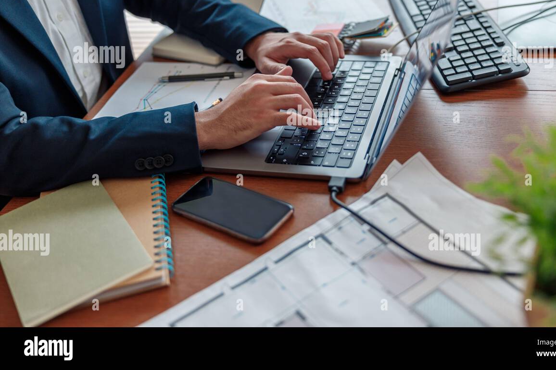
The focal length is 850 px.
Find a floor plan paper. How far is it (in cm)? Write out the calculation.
Pixel: (370, 268)
Edge pixels: (145, 325), (529, 247)
Span in the image = sqrt((529 - 145)^2 + (325 - 247)^2) = 392 px
Real span ≈ 42.9 cm
Distance = focal length * real span / span in the image = 850 * 42.9 / 392 = 93.0 cm
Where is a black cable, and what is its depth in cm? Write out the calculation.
Pixel: (401, 245)
Edge pixels: (330, 197), (518, 276)
Span in the image = sqrt((518 - 330)^2 + (276 - 197)^2) = 204 px
Real span ≈ 24.4 cm
Distance = focal length * real span / span in the image = 850 * 24.4 / 204 = 101.7 cm
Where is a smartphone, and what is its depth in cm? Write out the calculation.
Pixel: (233, 209)
Edge pixels: (178, 198), (285, 220)
Span in the image = sqrt((285 - 178)^2 + (220 - 198)^2) = 109 px
Real span ≈ 13.2 cm
Distance = focal length * real span / span in the image = 850 * 13.2 / 109 = 102.9 cm
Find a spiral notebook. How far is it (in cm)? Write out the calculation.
Pixel: (146, 230)
Edge pixels: (140, 178), (145, 290)
Span in the image = sqrt((145 - 140)^2 + (290 - 178)^2) = 112 px
Real span ≈ 13.5 cm
Distance = focal length * real span / span in the image = 850 * 13.5 / 112 = 102.5 cm
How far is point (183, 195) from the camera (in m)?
1.059
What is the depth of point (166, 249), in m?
0.986
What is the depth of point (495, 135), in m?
1.099
